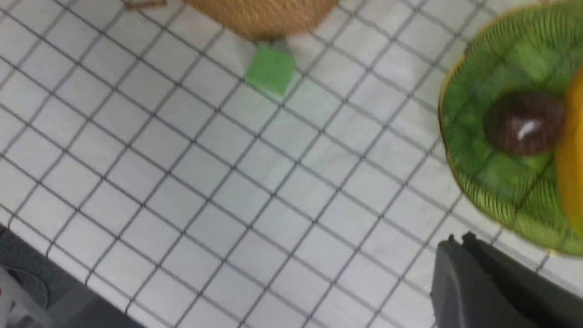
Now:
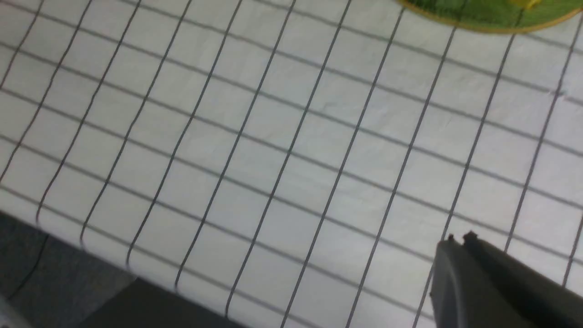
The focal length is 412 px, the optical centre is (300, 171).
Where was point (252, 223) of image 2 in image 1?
out of view
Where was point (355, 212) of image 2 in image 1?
out of view
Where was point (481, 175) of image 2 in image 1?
out of view
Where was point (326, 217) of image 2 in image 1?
out of view
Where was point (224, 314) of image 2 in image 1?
out of view
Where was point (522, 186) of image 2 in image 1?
out of view
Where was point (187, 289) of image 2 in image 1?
out of view
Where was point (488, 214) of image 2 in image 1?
out of view
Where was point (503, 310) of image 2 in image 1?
on the gripper
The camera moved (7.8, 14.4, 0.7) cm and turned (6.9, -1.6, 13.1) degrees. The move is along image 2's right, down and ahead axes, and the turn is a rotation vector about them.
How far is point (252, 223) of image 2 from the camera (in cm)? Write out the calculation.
Match in image 1: out of view, so can't triangulate
Estimated depth ≈ 34.8 cm
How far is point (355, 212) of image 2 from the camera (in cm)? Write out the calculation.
Match in image 1: out of view, so can't triangulate
Estimated depth ≈ 34.2 cm
